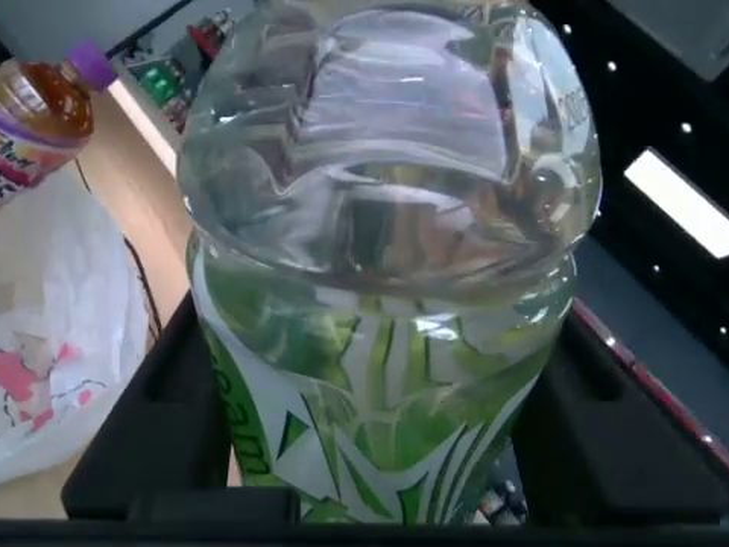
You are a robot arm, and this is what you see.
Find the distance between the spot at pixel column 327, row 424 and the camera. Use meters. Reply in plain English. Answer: About 0.079 m from the camera.
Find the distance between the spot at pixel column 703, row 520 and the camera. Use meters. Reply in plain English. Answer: About 0.064 m from the camera.
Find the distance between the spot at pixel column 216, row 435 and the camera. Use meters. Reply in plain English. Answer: About 0.082 m from the camera.
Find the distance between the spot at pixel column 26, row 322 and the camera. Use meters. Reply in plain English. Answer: About 0.408 m from the camera.
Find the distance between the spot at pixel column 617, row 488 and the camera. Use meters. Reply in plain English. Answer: About 0.067 m from the camera.
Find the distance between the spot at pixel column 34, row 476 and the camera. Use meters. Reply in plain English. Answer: About 0.327 m from the camera.
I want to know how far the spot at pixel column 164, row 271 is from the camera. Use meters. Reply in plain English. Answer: Maybe 0.660 m.
